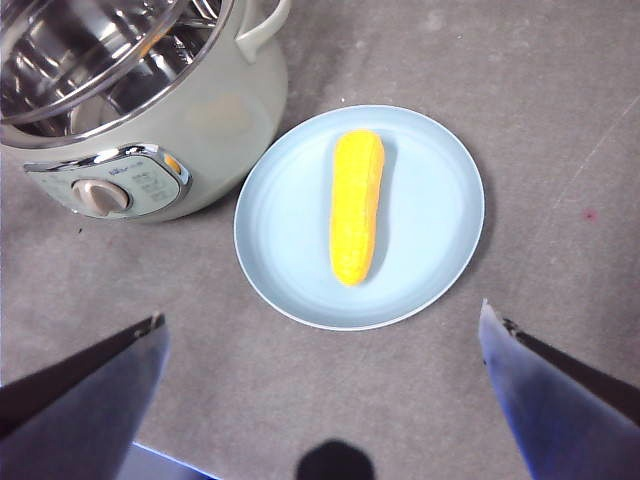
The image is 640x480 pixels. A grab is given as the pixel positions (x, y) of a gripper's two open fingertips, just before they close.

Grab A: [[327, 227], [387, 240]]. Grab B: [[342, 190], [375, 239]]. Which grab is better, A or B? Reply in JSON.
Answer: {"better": "A", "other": "too_narrow"}

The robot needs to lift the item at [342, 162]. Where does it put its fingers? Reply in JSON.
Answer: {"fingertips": [[325, 215], [392, 212]]}

